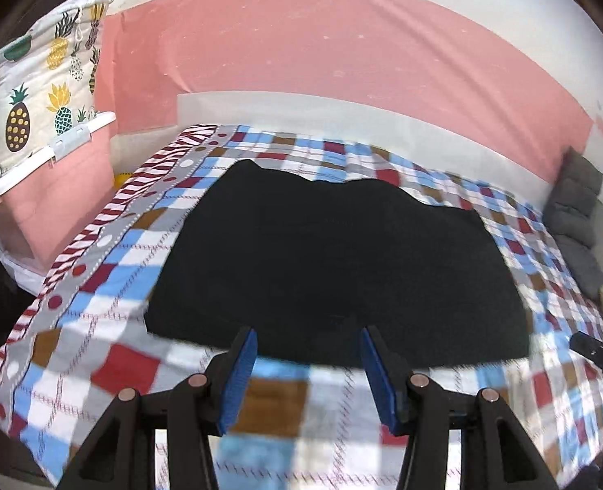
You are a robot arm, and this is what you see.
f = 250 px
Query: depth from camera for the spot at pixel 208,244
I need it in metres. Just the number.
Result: 0.300
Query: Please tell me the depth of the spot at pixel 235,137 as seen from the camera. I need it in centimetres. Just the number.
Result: 71.4
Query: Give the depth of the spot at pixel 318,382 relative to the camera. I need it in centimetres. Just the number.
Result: 24.2
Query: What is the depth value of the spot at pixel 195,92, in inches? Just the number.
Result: 28.0
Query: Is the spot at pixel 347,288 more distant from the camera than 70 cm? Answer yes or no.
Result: no
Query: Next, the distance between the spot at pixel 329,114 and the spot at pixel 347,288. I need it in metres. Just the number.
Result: 0.660
